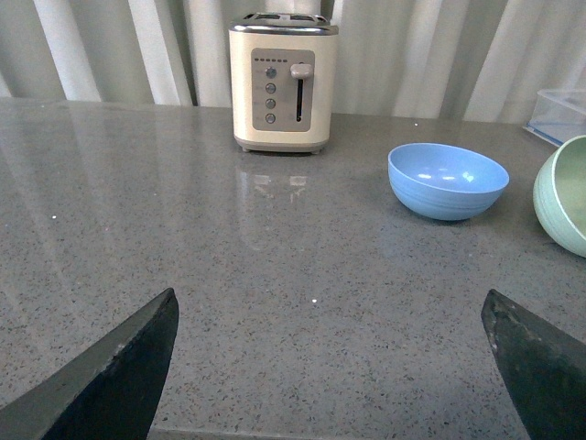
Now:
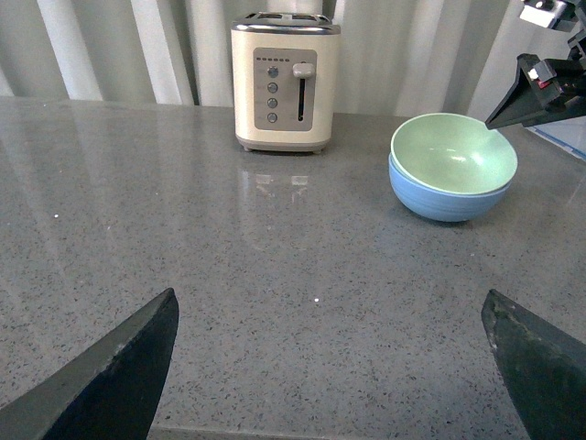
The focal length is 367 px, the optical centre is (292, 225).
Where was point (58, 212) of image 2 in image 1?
[55, 213]
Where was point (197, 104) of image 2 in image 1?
[195, 105]
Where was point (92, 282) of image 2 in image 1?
[89, 284]
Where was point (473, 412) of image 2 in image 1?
[471, 413]
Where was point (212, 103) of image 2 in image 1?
[211, 103]
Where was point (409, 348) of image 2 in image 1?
[407, 349]
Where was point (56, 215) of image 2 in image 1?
[54, 217]
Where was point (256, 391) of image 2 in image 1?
[254, 393]
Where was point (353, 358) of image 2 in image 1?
[351, 359]
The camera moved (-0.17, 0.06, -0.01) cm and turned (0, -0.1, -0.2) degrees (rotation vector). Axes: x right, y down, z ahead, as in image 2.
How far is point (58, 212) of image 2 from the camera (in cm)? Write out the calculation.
In image 1: (55, 213)
Lens distortion: small
Corrected for the turn = (55, 213) rotated by (0, 0.1, 0.2) degrees = (56, 212)
Disparity in x = 56 - 58 = -2 px, too small to triangulate
Depth ≈ 41.6 cm
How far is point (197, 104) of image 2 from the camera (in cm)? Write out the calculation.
In image 1: (195, 105)
Lens distortion: small
Corrected for the turn = (195, 105) rotated by (0, 0.1, 0.2) degrees = (196, 105)
Disparity in x = 196 - 197 = -1 px, too small to triangulate
Depth ≈ 81.3 cm
